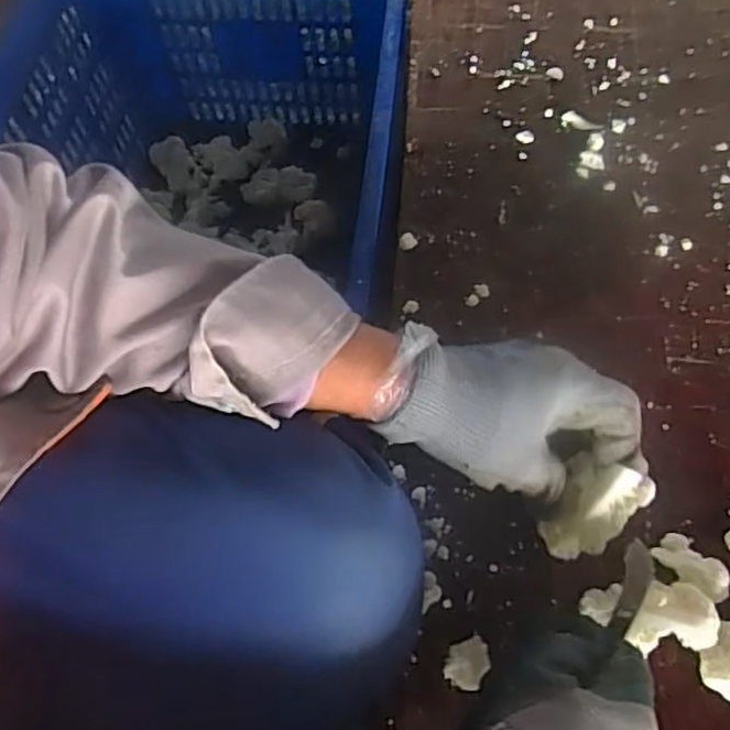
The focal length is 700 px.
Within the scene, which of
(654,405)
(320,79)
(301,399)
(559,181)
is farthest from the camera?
(320,79)

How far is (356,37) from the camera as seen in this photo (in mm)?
790

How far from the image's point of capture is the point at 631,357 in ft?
1.46

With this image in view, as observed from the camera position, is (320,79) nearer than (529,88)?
No

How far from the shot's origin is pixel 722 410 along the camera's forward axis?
1.405 ft

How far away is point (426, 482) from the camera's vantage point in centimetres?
41.9

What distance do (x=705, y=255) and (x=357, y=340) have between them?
0.904 feet

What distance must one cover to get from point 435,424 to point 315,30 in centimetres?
61.0

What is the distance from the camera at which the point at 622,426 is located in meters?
0.36

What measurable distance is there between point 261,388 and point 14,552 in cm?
12.1

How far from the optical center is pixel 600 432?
37.0 centimetres

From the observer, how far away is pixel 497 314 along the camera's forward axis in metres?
0.47

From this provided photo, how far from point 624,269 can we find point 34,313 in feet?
1.19

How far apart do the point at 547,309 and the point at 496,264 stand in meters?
0.05

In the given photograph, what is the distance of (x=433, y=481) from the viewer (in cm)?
41.9

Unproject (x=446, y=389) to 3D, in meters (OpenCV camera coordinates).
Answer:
(0.039, 0.011, 0.336)

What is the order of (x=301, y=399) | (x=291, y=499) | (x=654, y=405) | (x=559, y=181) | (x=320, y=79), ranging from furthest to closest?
1. (x=320, y=79)
2. (x=559, y=181)
3. (x=654, y=405)
4. (x=301, y=399)
5. (x=291, y=499)

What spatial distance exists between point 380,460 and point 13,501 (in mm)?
162

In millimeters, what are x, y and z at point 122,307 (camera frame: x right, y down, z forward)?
(-108, -26, 312)

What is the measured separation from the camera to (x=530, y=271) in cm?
47.3

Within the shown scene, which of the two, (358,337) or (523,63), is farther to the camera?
(523,63)

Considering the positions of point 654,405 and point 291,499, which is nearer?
point 291,499

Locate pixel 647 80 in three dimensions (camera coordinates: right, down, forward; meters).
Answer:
(0.225, -0.226, 0.540)
